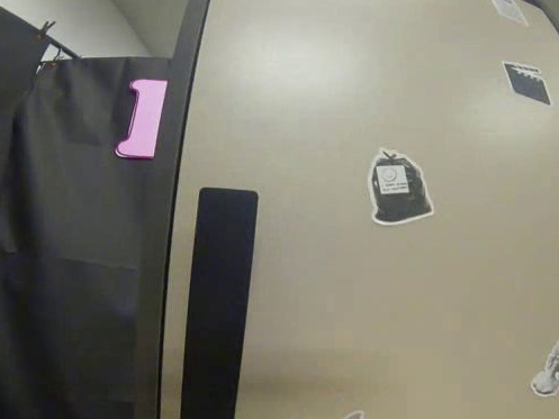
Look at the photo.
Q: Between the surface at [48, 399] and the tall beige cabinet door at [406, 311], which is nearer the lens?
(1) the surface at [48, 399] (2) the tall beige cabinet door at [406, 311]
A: (2)
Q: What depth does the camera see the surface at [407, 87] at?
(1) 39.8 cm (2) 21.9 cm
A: (2)
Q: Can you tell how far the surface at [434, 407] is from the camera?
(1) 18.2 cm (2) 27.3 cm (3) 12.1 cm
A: (1)
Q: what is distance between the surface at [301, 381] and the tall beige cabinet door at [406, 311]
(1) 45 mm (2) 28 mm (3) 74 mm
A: (3)
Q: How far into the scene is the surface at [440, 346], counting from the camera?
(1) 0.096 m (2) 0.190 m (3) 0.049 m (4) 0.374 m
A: (2)
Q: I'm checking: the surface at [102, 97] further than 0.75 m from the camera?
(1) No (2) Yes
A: (2)
